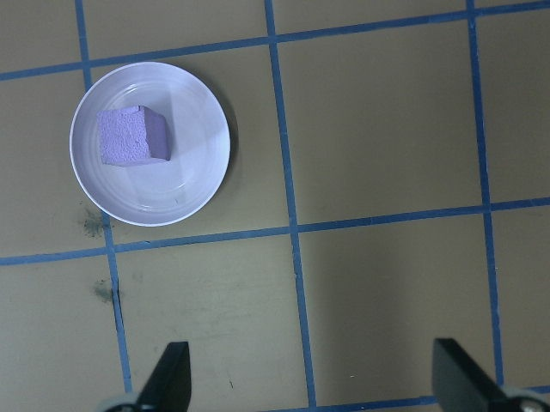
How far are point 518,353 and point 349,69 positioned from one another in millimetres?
416

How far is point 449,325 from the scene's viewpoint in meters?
0.502

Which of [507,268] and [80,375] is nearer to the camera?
[507,268]

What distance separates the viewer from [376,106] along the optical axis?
49.3cm

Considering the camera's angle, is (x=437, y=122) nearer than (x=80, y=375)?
Yes

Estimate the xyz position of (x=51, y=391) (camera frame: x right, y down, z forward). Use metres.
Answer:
(-0.307, 0.254, 0.533)

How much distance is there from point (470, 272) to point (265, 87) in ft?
1.137

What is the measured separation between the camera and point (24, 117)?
516 mm

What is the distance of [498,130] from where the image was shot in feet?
1.597

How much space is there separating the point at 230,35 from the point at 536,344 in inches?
21.51

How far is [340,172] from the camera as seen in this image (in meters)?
0.499

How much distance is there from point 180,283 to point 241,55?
0.302 meters

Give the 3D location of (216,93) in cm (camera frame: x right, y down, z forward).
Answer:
(-8.0, -13.9, 50.2)

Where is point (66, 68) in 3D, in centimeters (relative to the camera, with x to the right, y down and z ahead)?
(-27.5, -17.5, 51.0)

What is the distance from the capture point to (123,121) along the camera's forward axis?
1.452 ft

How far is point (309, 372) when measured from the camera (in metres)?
0.514

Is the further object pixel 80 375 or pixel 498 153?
pixel 80 375

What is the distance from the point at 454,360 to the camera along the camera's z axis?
127 mm

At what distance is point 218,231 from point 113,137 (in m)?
0.167

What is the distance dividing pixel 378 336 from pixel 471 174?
0.234 meters

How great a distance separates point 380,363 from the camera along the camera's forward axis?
0.509m
